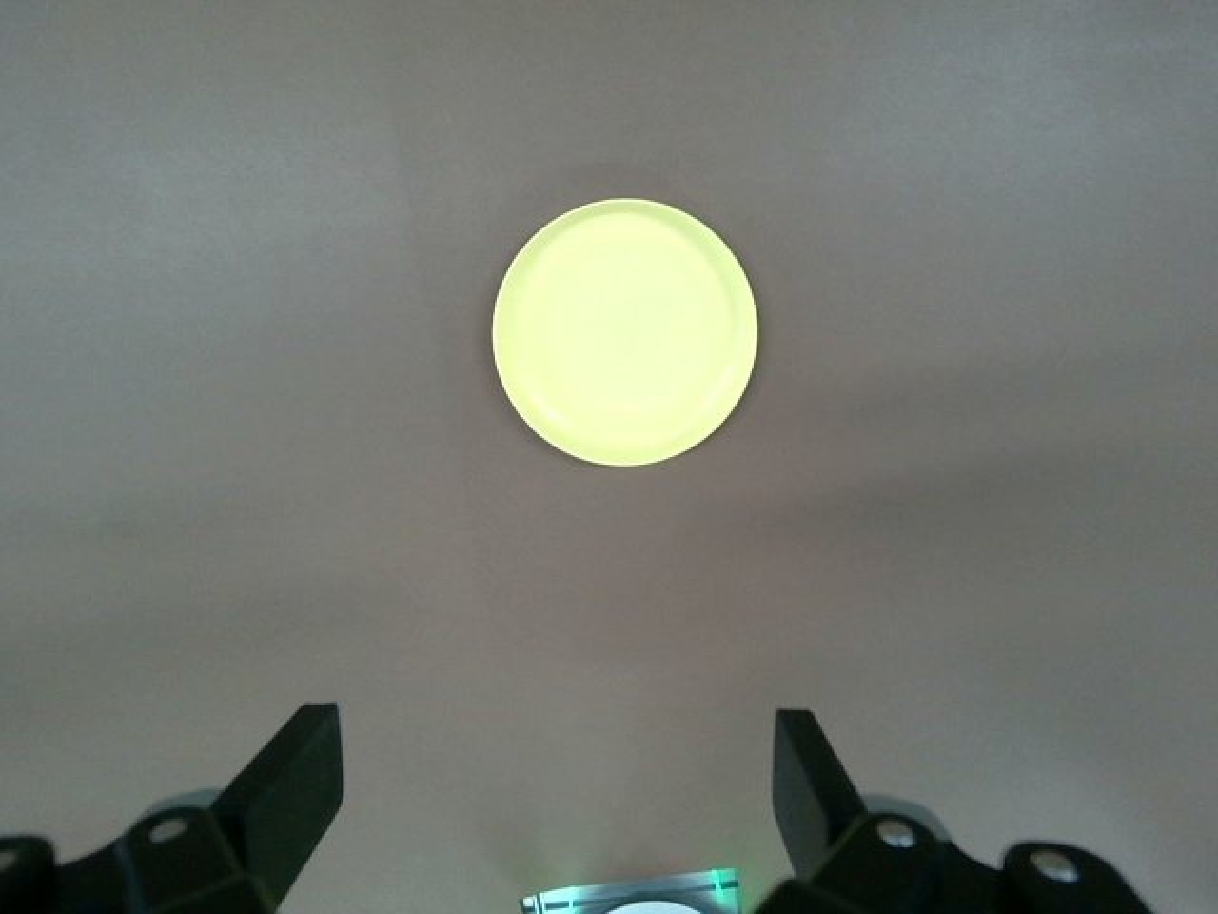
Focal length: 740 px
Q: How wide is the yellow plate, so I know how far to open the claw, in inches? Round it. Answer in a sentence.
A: The true width of the yellow plate is 7 inches.
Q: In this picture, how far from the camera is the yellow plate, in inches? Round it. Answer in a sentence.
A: The distance between the camera and the yellow plate comes out to 21 inches.
